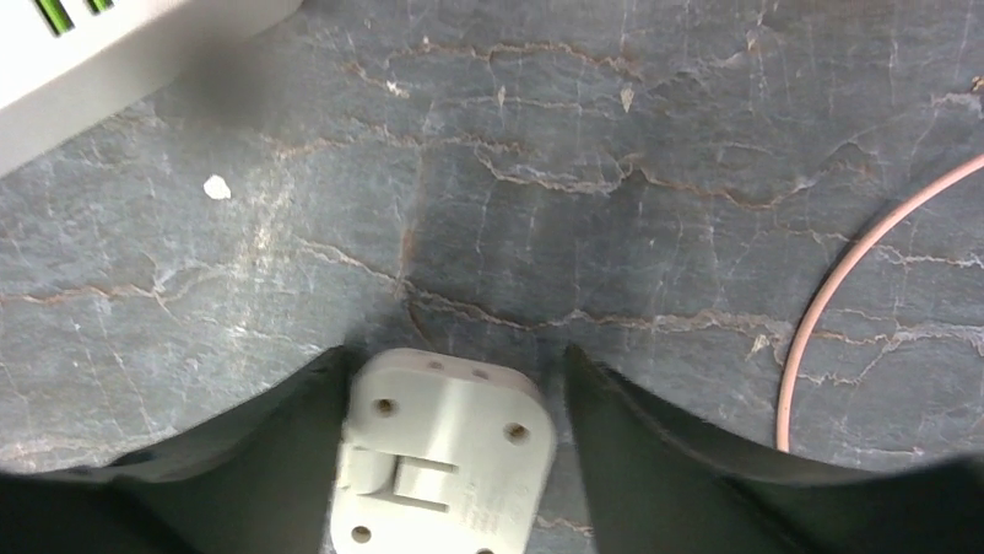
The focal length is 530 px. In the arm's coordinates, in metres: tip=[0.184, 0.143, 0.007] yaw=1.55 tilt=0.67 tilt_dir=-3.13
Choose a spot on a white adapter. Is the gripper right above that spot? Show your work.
White adapter: pixel (447, 445)
Going straight down, the gripper lands at: (457, 357)
Offset right in the picture ~ -0.003 m
Offset up in the picture ~ -0.019 m
Picture right, in the arm's axes = (cos(yaw), sin(yaw)) = (cos(1.55), sin(1.55)) = (0.021, 1.000)
Picture up, in the arm's axes = (-sin(yaw), cos(yaw)) = (-1.000, 0.021)
Move = offset right * picture right + offset up * picture up = -0.003 * (0.021, 1.000) + (-0.019) * (-1.000, 0.021) = (0.019, -0.003) m
Goal = tip + move = (0.184, 0.143) + (0.019, -0.003) = (0.203, 0.140) m
Length of the move = sqrt(0.019**2 + (-0.003)**2) = 0.019 m
Lined up (within 0.02 m)? 0.019 < 0.02, so yes
